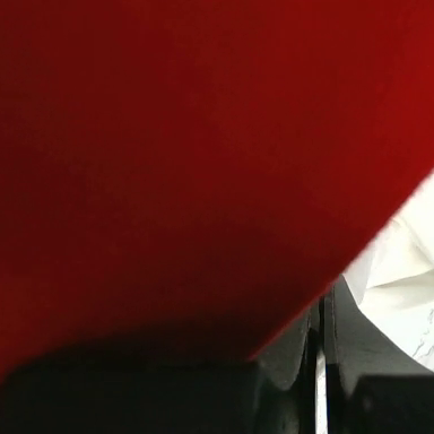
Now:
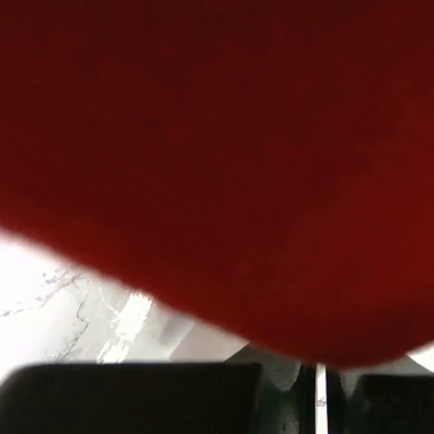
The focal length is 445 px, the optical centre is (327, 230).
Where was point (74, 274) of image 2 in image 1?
hidden
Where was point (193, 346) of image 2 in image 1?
hidden
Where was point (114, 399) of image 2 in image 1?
on the gripper
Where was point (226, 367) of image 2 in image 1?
on the gripper
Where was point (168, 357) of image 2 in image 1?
hidden
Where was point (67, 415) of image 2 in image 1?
on the gripper
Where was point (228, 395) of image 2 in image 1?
on the gripper
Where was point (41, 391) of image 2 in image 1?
on the gripper
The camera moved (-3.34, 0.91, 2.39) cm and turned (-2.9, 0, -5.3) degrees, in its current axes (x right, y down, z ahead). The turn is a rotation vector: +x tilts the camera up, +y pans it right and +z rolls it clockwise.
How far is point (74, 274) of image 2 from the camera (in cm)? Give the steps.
In image 1: hidden, so can't triangulate
Depth ≈ 17.1 cm
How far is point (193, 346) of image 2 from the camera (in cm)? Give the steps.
In image 1: hidden, so can't triangulate
Depth ≈ 21.2 cm
